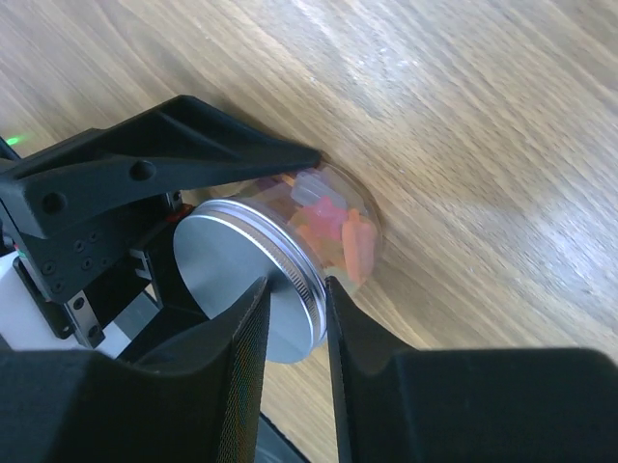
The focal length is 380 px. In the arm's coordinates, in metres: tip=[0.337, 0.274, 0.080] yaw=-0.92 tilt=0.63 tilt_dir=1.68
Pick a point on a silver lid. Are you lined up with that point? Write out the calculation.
Silver lid: at (228, 245)
Spot straight below the gripper: (328, 251)
Gap right in the image ≈ -0.029 m
Gap up in the image ≈ 0.011 m
Image right, in the arm's axes = (cos(yaw), sin(yaw)) = (cos(-0.92), sin(-0.92)) = (0.606, -0.796)
Image up, in the arm's axes = (-sin(yaw), cos(yaw)) = (0.796, 0.606)
Move = gap right × image right + gap up × image up = -0.029 × (0.606, -0.796) + 0.011 × (0.796, 0.606) = (-0.009, 0.030) m
Target = tip + move = (0.337, 0.274) + (-0.009, 0.030) = (0.328, 0.304) m
Distance to move = √((-0.009)² + 0.030²) = 0.031 m
Lined up (within 0.02 m)? 0.031 ≥ 0.02, so no
